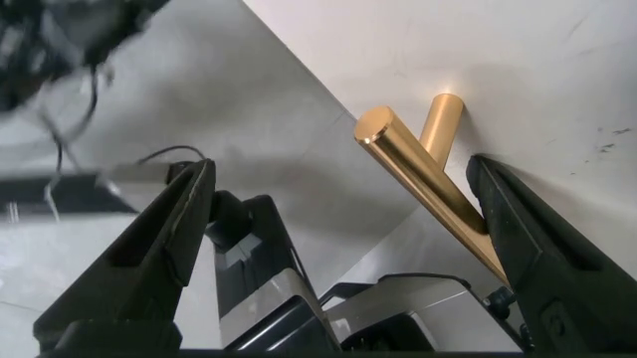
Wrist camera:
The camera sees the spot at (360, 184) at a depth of 0.819 meters.
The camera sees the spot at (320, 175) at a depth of 0.777 meters.
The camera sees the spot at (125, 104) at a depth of 0.571 meters.
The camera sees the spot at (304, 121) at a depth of 0.681 meters.
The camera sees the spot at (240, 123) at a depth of 0.653 meters.
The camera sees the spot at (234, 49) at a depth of 0.563 meters.
